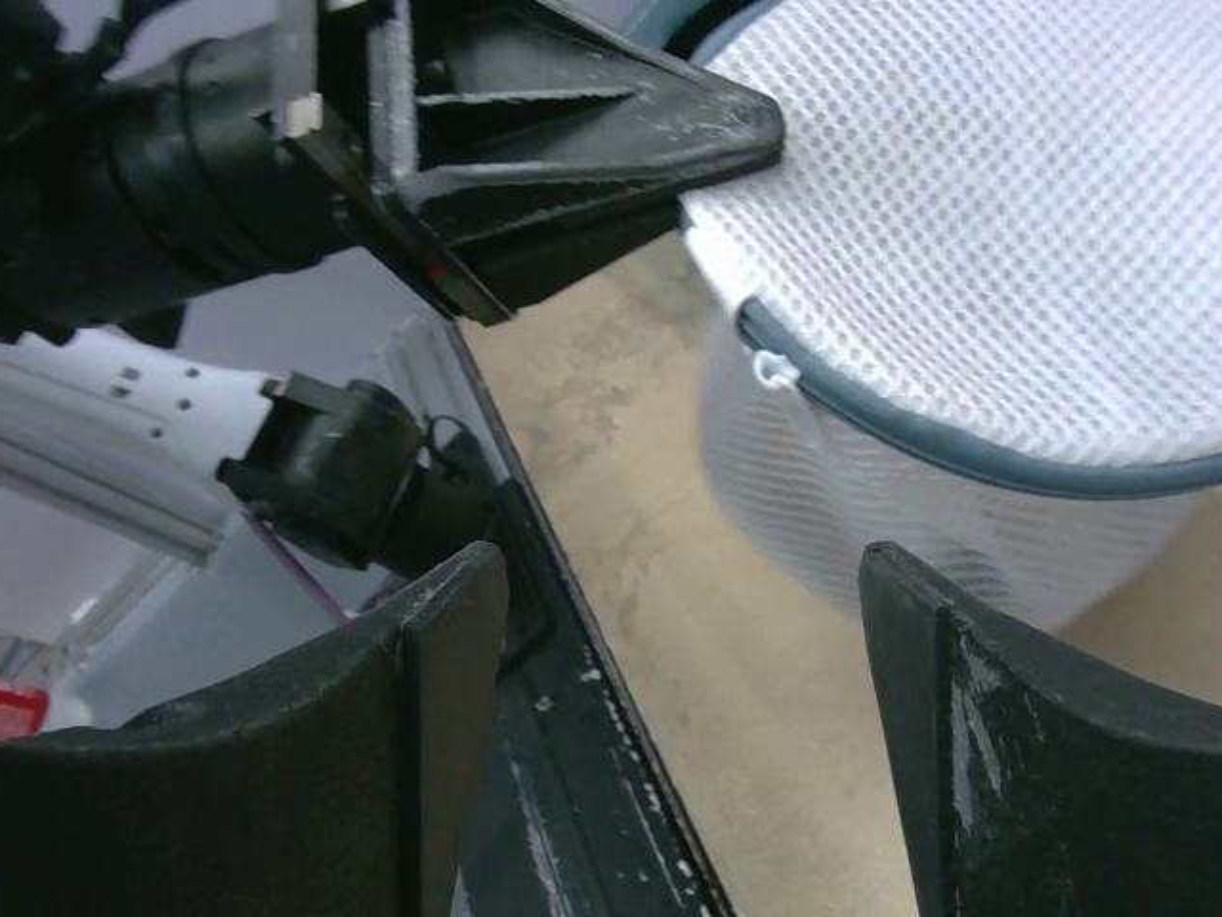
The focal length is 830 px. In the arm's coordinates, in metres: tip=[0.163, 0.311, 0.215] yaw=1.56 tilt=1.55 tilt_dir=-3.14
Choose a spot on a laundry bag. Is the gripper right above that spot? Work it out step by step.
Laundry bag: pixel (1060, 268)
Spot straight below the gripper: (1022, 808)
Gap right in the image: about 0.074 m
Gap up in the image: about 0.059 m
Image right, in the arm's axes = (cos(yaw), sin(yaw)) = (cos(1.56), sin(1.56)) = (0.011, 1.000)
Image up, in the arm's axes = (-sin(yaw), cos(yaw)) = (-1.000, 0.011)
Move = gap right * image right + gap up * image up = 0.074 * (0.011, 1.000) + 0.059 * (-1.000, 0.011) = (-0.058, 0.075) m
Goal = tip + move = (0.163, 0.311) + (-0.058, 0.075) = (0.105, 0.386) m
Distance to move = sqrt((-0.058)^2 + 0.075^2) = 0.095 m
Lined up (within 0.02 m)? 0.095 >= 0.02, so no
